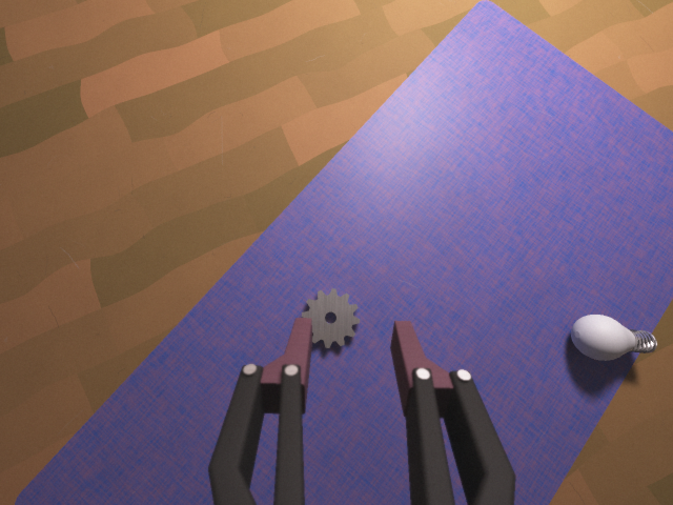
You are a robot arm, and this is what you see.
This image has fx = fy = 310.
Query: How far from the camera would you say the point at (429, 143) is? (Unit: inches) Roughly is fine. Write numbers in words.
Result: eleven inches
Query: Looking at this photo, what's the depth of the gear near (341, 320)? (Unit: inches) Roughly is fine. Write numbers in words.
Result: nine inches
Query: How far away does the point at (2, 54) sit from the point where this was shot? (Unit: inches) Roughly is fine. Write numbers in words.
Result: eleven inches
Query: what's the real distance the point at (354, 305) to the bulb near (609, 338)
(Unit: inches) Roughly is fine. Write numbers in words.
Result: seven inches
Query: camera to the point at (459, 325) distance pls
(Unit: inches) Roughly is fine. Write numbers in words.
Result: ten inches
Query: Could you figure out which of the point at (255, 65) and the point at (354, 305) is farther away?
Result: the point at (255, 65)
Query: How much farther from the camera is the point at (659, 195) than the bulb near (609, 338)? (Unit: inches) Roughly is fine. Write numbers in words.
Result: two inches
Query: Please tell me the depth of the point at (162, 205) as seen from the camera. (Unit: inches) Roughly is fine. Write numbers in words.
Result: ten inches
